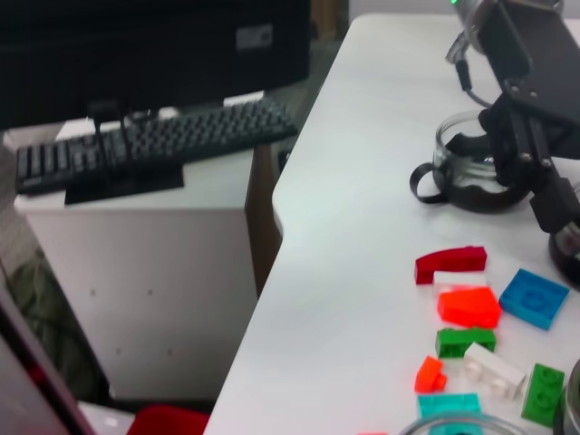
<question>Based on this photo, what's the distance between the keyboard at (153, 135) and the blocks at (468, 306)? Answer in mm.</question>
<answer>667 mm</answer>
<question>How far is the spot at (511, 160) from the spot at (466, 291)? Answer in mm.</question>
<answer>83 mm</answer>
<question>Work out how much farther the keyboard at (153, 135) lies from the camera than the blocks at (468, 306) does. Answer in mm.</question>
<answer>549 mm</answer>
